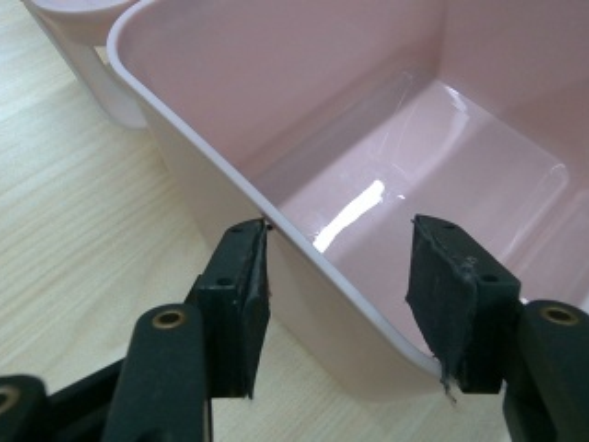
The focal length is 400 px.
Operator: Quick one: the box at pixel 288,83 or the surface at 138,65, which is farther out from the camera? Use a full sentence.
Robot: When the surface at 138,65 and the box at pixel 288,83 are compared by camera distance, the farther is the box at pixel 288,83.
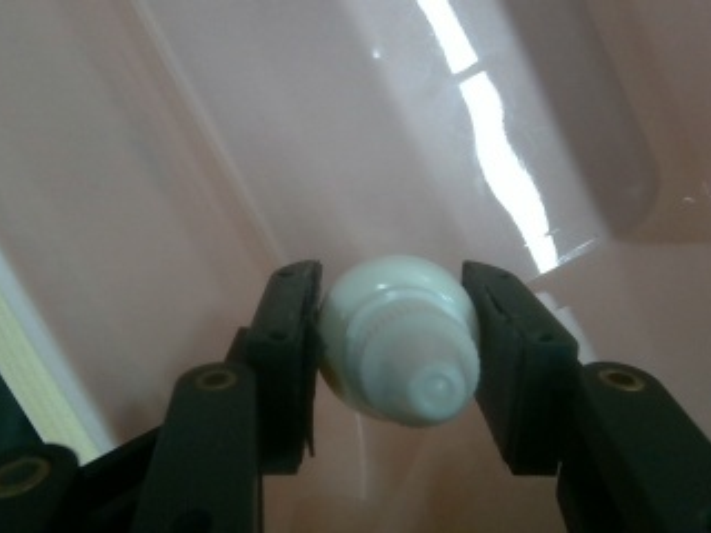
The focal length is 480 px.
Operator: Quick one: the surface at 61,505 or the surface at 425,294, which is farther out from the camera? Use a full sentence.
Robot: When the surface at 425,294 and the surface at 61,505 are compared by camera distance, the farther is the surface at 425,294.
